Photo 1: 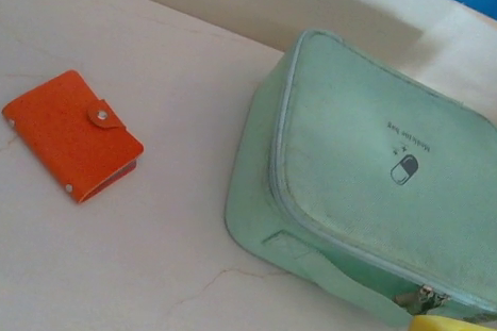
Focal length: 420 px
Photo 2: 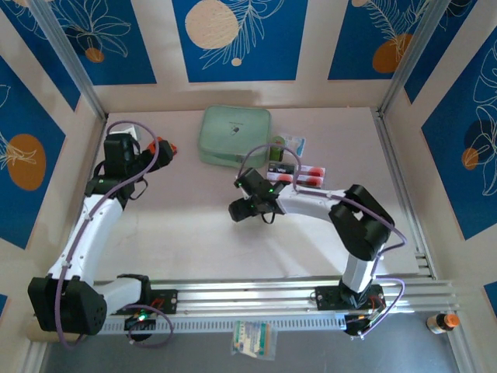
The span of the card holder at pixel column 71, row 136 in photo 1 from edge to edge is 4 inches.
